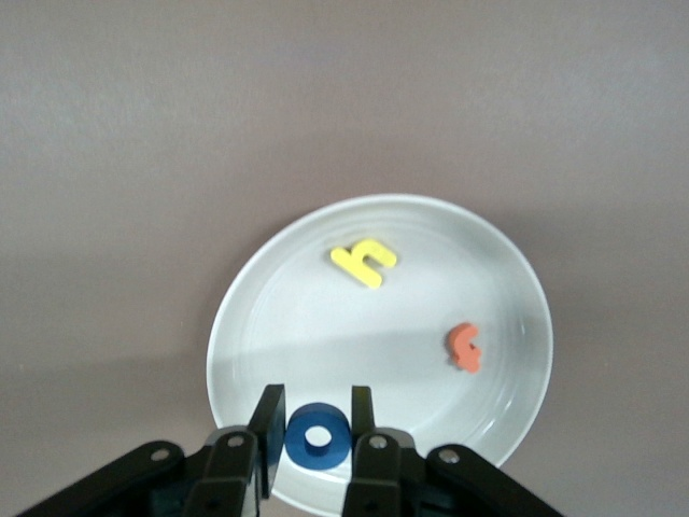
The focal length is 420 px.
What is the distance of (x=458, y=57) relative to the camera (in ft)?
0.752

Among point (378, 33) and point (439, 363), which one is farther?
point (439, 363)

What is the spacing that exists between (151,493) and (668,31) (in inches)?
13.01

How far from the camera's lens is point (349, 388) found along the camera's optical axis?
0.843ft

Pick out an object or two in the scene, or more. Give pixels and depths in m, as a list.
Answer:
- beige plate [518, 268]: 0.236 m

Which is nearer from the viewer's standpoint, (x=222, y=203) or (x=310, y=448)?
(x=310, y=448)

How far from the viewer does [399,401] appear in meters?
0.263

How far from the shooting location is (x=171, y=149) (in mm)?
222

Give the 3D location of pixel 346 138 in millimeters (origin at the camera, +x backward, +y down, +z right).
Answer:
(-231, -68, -1)

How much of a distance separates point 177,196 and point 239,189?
34 mm

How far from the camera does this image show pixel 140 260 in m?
0.232

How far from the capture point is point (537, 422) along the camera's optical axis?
0.927 feet

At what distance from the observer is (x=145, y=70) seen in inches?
8.40

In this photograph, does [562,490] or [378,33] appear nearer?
[378,33]

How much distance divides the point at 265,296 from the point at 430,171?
11.8 cm

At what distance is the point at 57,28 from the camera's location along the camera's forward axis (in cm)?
20.6

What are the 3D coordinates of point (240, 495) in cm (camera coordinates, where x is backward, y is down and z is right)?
(-9.0, 5.1, -2.3)

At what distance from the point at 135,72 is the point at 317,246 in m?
0.130
